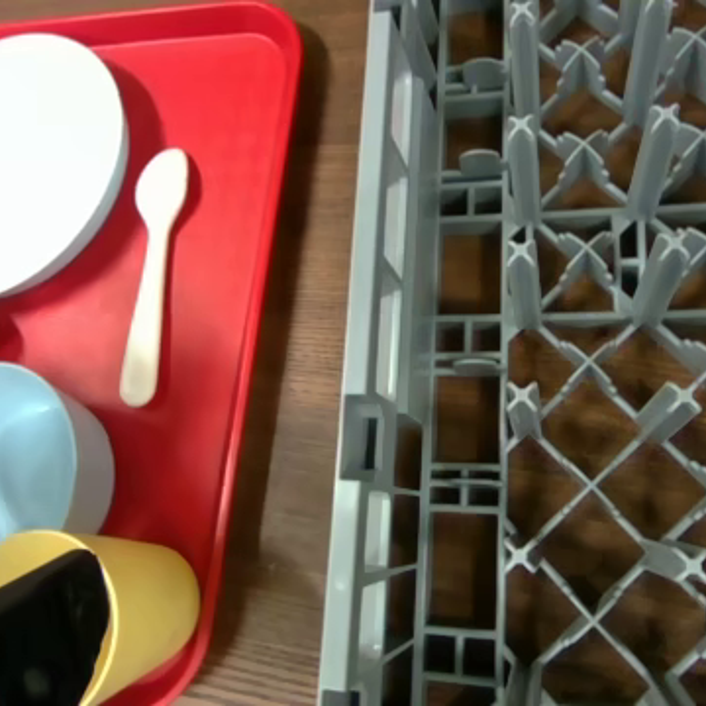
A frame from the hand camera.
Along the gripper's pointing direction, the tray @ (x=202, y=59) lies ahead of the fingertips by 370 mm.
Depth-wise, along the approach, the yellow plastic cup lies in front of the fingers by 139 mm.
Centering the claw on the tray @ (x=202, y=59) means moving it 133 mm to the left and 73 mm up.
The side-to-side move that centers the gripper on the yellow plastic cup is 114 mm to the left.
